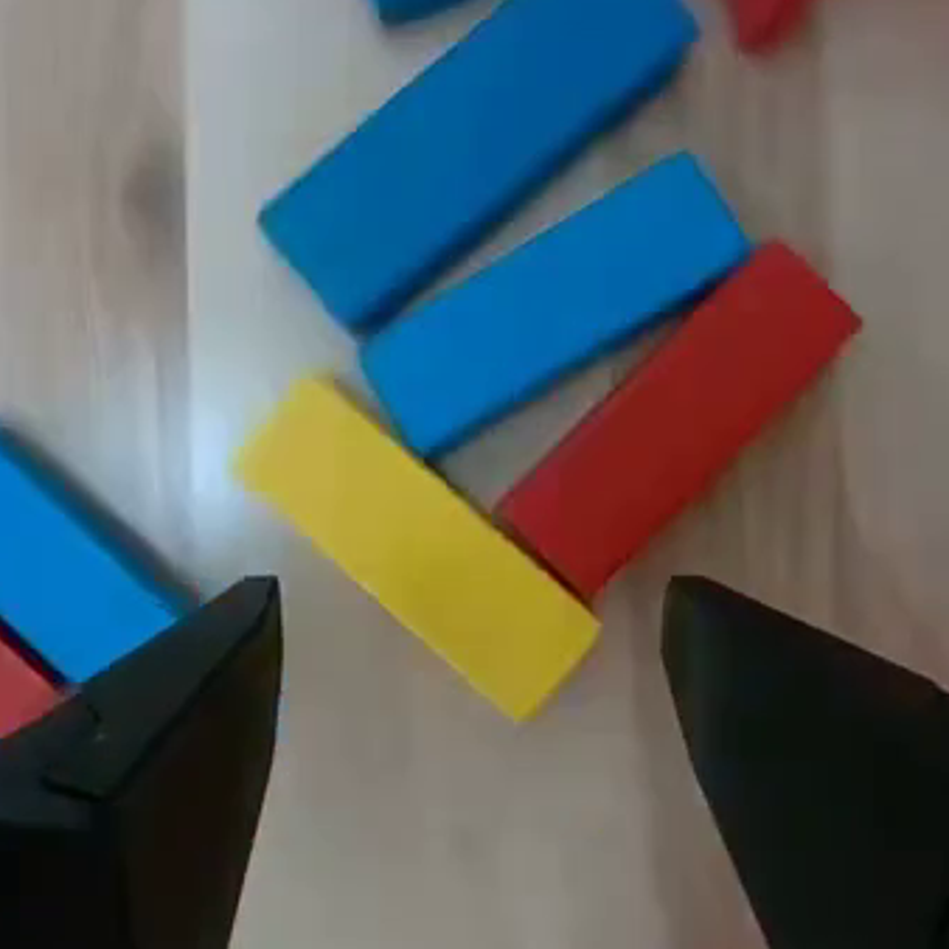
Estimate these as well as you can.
Input: If the screen darkens row by row starting at the bottom, which of the blue block at (557, 296) or the yellow block at (416, 543) goes dark first?
Output: the yellow block
Input: With y measured upward from the image's bottom edge, which of the yellow block at (416, 543) or the blue block at (557, 296) comes first when sorting by y descending?
Output: the blue block
